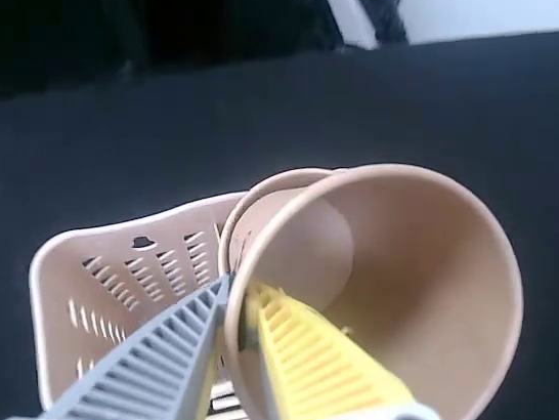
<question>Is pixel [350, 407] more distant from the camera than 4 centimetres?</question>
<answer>Yes</answer>
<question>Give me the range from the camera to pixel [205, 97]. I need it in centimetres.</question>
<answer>Somewhere near 41.2 centimetres.</answer>
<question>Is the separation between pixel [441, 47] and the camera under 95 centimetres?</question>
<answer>Yes</answer>
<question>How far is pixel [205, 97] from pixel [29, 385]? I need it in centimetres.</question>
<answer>Straight line: 25.8 centimetres.</answer>
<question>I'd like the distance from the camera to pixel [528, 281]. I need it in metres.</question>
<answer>I'd estimate 0.370 metres.</answer>
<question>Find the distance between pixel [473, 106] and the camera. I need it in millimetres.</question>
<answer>Maybe 428 millimetres.</answer>
